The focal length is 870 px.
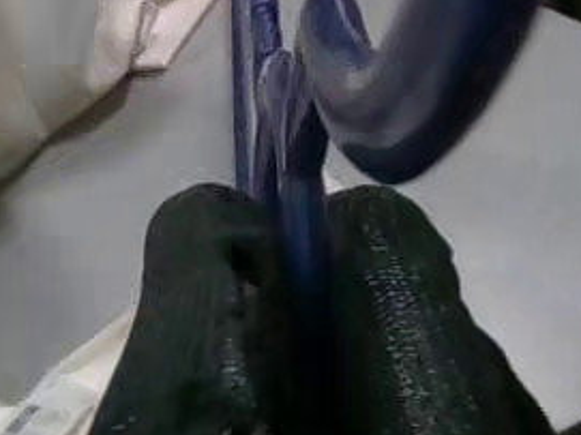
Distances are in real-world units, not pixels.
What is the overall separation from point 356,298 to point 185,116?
0.303m

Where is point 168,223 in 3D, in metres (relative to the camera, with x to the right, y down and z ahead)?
(-0.012, 0.001, 0.086)

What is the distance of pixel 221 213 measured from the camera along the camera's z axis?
0.084 meters

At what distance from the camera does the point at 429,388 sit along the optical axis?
6.3 centimetres

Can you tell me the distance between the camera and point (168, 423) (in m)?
0.062

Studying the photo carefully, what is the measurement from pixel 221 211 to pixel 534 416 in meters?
0.034

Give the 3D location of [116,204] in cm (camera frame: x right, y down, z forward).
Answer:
(-6.4, -0.5, 31.5)

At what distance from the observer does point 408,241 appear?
77 millimetres

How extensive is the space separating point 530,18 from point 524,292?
0.786ft

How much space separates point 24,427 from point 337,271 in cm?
14.0

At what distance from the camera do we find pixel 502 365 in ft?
0.226

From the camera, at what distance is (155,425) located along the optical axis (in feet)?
0.205

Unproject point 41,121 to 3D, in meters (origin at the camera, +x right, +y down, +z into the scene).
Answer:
(-0.101, -0.039, 0.345)

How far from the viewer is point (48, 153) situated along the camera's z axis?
34.8 centimetres

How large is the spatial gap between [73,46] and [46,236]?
0.298ft

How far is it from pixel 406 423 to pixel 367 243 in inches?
0.76

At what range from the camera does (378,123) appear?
57 millimetres

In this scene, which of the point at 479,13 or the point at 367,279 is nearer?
the point at 479,13

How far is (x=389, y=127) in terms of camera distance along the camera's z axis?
56mm
